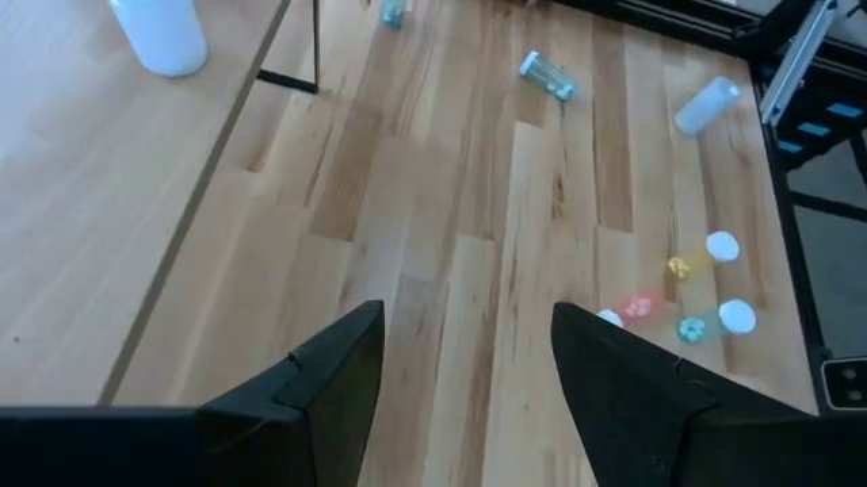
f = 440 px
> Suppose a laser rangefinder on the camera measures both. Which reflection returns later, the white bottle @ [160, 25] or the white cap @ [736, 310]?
the white cap
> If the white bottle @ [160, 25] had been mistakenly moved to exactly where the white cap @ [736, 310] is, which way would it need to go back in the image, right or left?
left
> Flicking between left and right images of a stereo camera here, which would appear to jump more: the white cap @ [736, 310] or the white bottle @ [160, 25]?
the white bottle
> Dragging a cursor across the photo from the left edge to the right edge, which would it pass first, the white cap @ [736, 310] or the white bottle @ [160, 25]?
the white bottle
